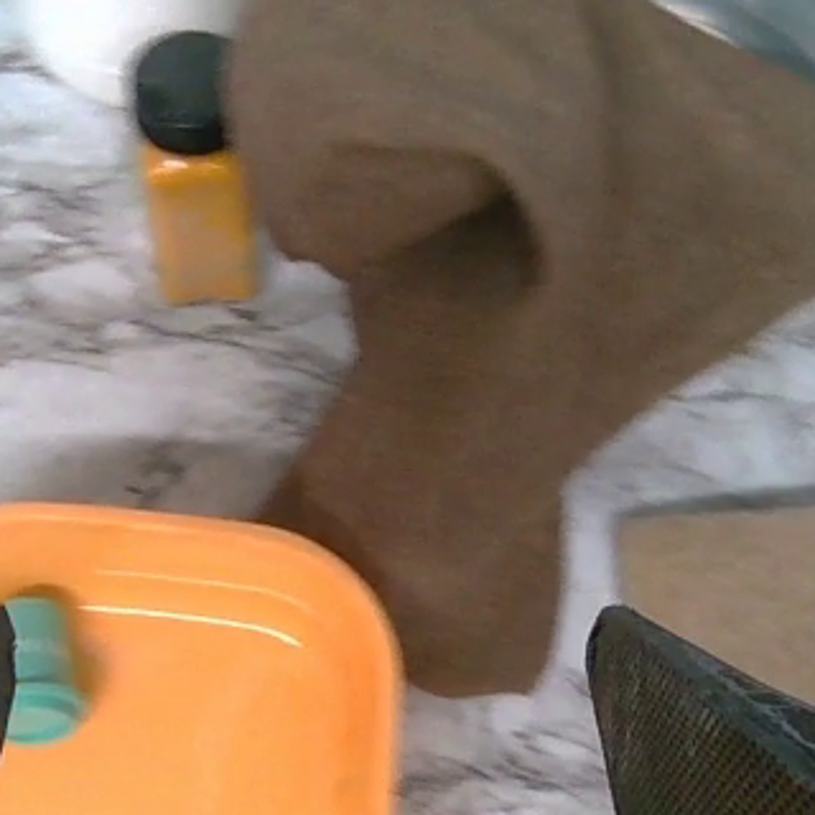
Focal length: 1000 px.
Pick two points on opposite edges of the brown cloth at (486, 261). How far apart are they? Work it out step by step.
Real span ≈ 18.4 cm
Edges: (234, 39), (651, 406)
Apparent span = √((651 - 234)² + (406 - 39)²) = 555 px
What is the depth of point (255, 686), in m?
0.36
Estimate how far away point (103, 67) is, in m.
0.43
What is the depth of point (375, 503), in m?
0.32
